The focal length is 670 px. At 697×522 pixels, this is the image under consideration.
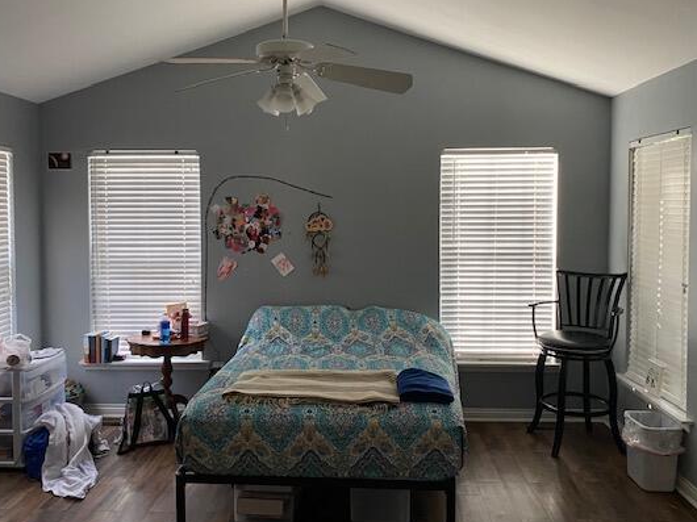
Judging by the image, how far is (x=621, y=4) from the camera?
309cm

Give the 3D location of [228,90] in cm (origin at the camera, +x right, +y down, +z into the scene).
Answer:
(-90, -128, 495)

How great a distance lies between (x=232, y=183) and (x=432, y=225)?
5.02ft

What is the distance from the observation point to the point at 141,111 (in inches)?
196

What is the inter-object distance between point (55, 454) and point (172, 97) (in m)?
2.60

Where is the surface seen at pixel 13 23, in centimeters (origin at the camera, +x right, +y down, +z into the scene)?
(-178, -126, 349)

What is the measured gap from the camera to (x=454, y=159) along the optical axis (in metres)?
4.96

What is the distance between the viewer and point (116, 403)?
5.13 meters

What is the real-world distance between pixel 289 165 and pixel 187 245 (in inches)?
39.1

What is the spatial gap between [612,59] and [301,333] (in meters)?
2.69

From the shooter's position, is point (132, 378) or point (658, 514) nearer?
point (658, 514)

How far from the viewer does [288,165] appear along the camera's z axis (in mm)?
4962

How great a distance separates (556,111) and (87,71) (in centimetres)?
338

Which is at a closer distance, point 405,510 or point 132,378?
point 405,510

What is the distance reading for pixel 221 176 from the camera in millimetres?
4983

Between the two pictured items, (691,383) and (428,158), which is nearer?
(691,383)

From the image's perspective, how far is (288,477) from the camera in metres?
3.23

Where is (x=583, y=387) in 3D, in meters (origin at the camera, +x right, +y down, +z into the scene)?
(1.72, 0.92, 4.92)

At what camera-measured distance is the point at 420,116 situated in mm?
4899

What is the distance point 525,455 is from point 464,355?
922mm

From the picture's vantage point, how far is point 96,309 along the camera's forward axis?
5.12m
